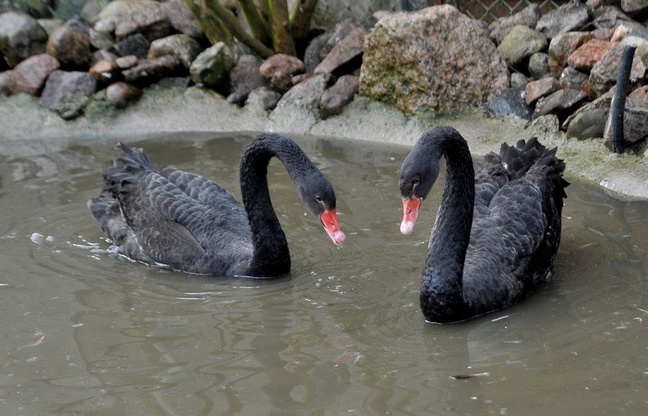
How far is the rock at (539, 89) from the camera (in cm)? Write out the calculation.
Endpoints: (524, 99), (557, 80)
Actual span ~ 33.0 cm
Apparent span = sqrt((557 - 524)**2 + (99 - 80)**2) = 38 px
Focal length ~ 890 px
Distance = focal length * actual span / apparent span = 890 * 33.0 / 38 = 772.9 cm
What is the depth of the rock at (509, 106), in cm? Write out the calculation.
Endpoints: (487, 109), (531, 109)
Actual span ~ 39.7 cm
Apparent span = 531 - 487 = 44 px
Distance = focal length * actual span / apparent span = 890 * 39.7 / 44 = 803.0 cm
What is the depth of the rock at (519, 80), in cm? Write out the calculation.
Endpoints: (510, 80), (529, 80)
Actual span ~ 17.8 cm
Apparent span = 529 - 510 = 19 px
Distance = focal length * actual span / apparent span = 890 * 17.8 / 19 = 833.8 cm
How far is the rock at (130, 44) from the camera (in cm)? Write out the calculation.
Endpoints: (114, 46), (150, 46)
Actual span ~ 38.0 cm
Apparent span = 150 - 114 = 36 px
Distance = focal length * actual span / apparent span = 890 * 38.0 / 36 = 939.4 cm
